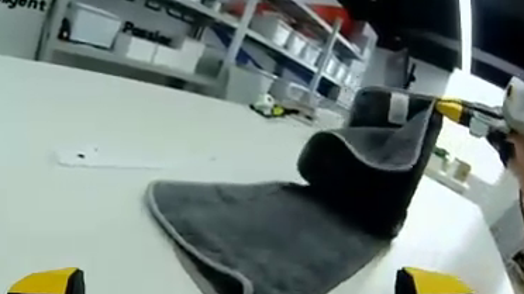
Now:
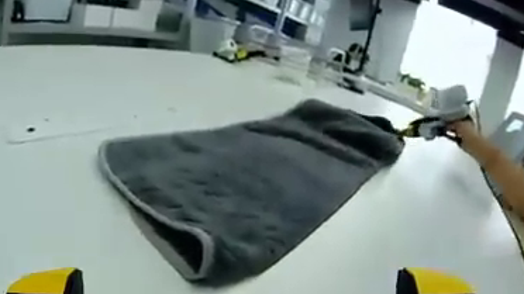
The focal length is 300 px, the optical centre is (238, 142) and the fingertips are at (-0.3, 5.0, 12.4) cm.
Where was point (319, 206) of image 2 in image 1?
[341, 265]
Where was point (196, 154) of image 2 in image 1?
[236, 205]
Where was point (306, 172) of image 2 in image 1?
[332, 234]
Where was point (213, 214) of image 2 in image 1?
[250, 261]
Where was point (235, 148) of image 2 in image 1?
[271, 204]
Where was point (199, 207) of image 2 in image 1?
[238, 254]
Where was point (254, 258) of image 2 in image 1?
out of view
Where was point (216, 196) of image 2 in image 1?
[253, 246]
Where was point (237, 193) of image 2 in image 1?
[271, 245]
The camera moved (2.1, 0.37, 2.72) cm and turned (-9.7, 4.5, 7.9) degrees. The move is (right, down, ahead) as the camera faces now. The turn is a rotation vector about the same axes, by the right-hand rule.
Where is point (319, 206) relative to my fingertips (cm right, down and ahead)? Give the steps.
Same point in image 1: (341, 265)
Lens distortion: too large to triangulate
Estimated depth ≈ 28.8 cm
Right of the camera ≈ 8.1 cm
Down from the camera ≈ 6.3 cm
From the fingertips = (right, down, depth) − fingertips = (8.1, 6.3, 28.8) − (-0.3, 5.0, 12.4) = (8.4, 1.3, 16.4) cm
Would the fingertips close on that exact spot? no
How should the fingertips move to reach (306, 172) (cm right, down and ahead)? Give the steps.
Same point in image 1: (332, 234)
Lens distortion: small
Corrected for the turn = (332, 234) rotated by (9.7, -4.5, -7.9) degrees = (312, 168)
Parallax in x = 312 − 306 = 6 px, too small to triangulate
Estimated depth ≈ 35.5 cm
Right of the camera ≈ 8.2 cm
Down from the camera ≈ 3.6 cm
From the fingertips = (right, down, depth) − fingertips = (8.2, 3.6, 35.5) − (-0.3, 5.0, 12.4) = (8.5, -1.4, 23.1) cm
Would the fingertips close on that exact spot? no
